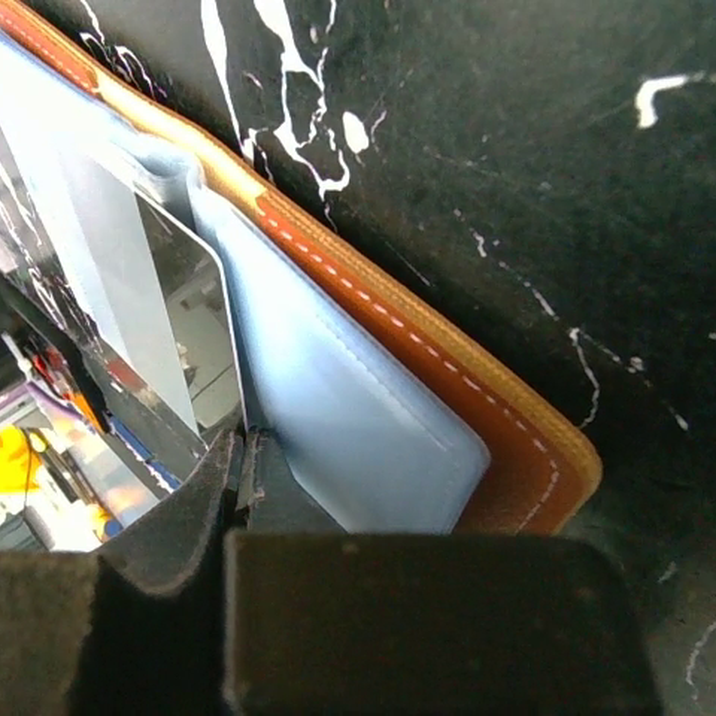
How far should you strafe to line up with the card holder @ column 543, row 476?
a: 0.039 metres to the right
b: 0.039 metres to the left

a

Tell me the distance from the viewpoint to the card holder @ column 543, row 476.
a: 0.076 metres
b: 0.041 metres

a

